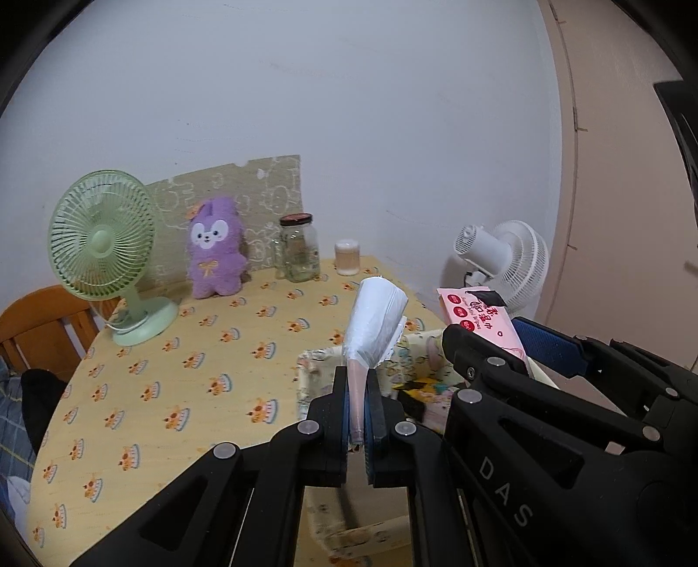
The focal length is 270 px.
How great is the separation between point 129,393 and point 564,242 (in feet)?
4.718

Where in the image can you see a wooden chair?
(39, 327)

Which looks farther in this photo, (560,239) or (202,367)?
(560,239)

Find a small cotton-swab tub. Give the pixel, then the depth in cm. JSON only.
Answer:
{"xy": [347, 257], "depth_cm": 59.7}

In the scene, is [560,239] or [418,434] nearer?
[418,434]

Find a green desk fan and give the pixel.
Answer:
(105, 249)

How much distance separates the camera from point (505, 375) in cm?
7.5

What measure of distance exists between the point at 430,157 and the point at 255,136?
0.475 metres

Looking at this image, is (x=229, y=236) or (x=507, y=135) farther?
(x=507, y=135)

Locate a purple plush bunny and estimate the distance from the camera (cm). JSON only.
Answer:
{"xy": [216, 253], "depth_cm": 51.3}

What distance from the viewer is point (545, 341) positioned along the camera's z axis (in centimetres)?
11.3

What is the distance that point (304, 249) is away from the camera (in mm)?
562

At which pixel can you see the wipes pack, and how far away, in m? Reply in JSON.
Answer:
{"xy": [480, 321], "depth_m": 0.138}

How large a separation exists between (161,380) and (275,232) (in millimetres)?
446

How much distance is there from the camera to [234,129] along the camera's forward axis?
48.5cm

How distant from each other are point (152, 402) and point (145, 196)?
12.75 inches

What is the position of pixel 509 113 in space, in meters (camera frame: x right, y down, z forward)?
(0.553, -0.673, 0.640)

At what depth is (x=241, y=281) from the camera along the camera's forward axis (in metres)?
0.608

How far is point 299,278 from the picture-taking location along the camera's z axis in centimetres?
58.9

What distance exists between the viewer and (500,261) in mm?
659

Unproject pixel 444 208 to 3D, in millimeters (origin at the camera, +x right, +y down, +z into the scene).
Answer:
(283, -295, 752)

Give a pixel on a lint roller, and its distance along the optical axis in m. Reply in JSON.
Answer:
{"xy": [376, 323], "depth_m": 0.125}

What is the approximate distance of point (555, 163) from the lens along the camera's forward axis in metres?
0.774
